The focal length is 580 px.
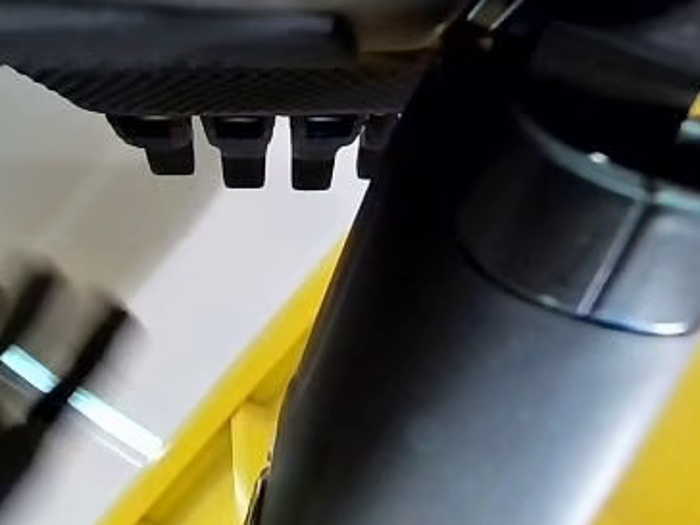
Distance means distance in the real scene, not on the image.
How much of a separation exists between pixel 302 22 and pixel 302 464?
0.06 metres

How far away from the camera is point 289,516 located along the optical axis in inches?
3.37

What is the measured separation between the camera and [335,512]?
79 millimetres

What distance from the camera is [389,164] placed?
6.8cm

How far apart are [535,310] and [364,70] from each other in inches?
1.44

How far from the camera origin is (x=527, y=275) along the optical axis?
0.193 feet

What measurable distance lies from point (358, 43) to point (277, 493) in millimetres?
65

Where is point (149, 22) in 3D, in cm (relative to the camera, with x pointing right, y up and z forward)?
(-2.2, 2.7, 6.2)

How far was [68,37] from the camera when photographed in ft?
0.20

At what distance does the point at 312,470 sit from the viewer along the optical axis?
0.08 m

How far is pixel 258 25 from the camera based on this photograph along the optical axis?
0.206ft

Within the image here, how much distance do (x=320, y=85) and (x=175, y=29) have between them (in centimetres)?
2.4

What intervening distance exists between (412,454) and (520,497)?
0.042ft

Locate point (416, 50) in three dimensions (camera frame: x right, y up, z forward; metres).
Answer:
(0.008, 0.025, 0.069)

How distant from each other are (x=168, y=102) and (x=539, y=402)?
0.224ft

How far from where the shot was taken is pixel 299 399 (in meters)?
0.09

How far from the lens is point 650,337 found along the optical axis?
63mm

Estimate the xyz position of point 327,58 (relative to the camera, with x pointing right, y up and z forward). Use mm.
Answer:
(-3, 25, 69)
